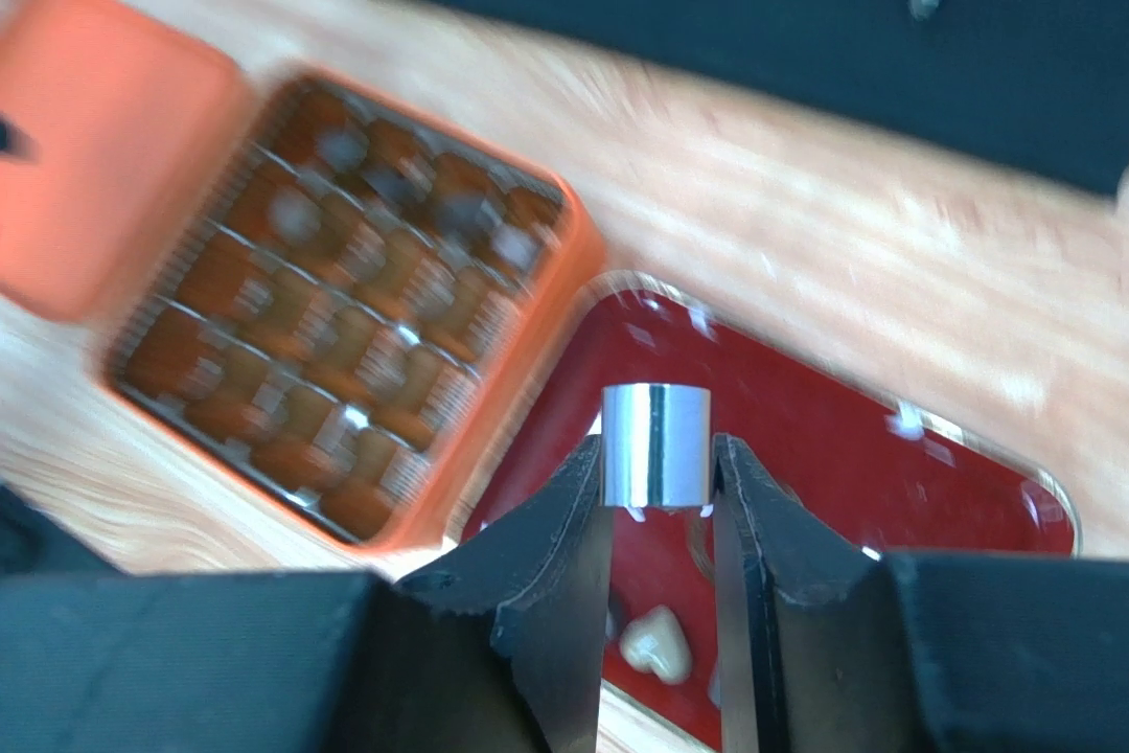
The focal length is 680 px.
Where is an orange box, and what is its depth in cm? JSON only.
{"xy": [321, 263], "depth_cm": 33.7}
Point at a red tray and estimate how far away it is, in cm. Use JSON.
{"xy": [902, 493], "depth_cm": 30.0}
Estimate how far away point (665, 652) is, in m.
0.291
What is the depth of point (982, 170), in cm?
32.5
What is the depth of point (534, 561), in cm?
8.0
